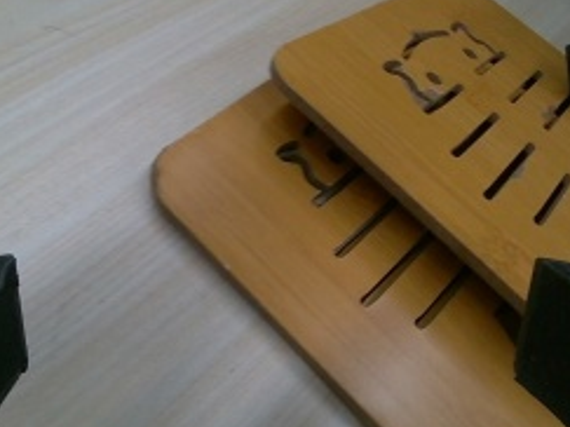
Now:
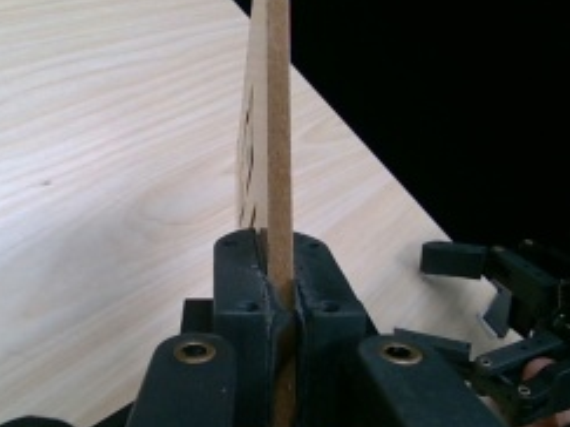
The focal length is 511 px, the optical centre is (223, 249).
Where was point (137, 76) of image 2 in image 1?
out of view
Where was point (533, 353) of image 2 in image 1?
moved
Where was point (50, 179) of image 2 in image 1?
out of view
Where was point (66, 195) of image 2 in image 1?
out of view
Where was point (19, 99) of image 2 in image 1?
out of view
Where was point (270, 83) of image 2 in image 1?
moved
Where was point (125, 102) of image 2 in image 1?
out of view
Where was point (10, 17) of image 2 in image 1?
out of view
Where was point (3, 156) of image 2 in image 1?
out of view
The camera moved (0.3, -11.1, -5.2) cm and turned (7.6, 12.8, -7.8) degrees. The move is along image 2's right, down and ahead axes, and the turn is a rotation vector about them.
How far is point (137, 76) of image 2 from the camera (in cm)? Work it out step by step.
In image 1: out of view, so can't triangulate
Estimated depth ≈ 34.8 cm
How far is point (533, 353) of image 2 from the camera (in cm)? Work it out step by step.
In image 1: it moved, so can't triangulate
Estimated depth ≈ 25.6 cm
